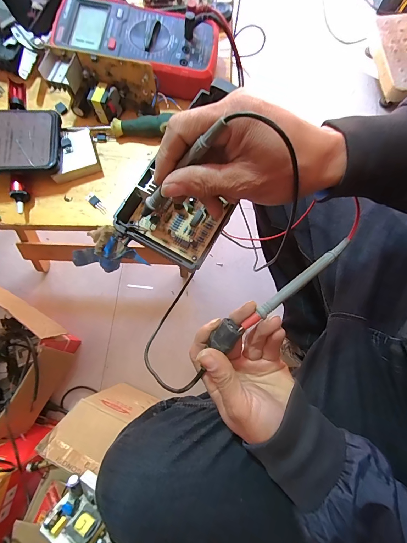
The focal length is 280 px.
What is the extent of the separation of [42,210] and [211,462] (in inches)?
12.72

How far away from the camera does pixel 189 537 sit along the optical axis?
0.873 ft

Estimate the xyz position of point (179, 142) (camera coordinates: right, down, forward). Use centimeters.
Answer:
(-1.8, -9.3, 20.3)

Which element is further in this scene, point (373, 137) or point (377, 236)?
point (377, 236)

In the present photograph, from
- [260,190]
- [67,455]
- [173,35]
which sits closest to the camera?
[260,190]

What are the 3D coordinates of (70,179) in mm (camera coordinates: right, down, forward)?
(-152, -105, 320)

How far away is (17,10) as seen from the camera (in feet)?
1.18

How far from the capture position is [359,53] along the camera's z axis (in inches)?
40.61

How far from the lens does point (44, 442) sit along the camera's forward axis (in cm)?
42.4

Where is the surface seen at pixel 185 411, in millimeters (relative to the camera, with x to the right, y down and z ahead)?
(-22, 166, 333)

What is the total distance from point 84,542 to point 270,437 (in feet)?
0.90

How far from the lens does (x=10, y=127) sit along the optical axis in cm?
30.6

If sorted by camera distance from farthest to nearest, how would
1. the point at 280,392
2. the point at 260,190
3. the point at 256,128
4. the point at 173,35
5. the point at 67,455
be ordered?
1. the point at 67,455
2. the point at 173,35
3. the point at 280,392
4. the point at 260,190
5. the point at 256,128

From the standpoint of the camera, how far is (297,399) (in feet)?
0.92

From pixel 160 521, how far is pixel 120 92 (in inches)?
17.37

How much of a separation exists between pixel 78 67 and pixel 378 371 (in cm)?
50.5

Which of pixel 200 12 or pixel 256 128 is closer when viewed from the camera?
pixel 256 128

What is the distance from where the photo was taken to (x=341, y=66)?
1.05 meters

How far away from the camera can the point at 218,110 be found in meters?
0.19

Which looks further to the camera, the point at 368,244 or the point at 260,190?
the point at 368,244

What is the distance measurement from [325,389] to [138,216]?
0.30m

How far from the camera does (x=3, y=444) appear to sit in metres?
0.62

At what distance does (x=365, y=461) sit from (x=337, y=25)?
1418 millimetres
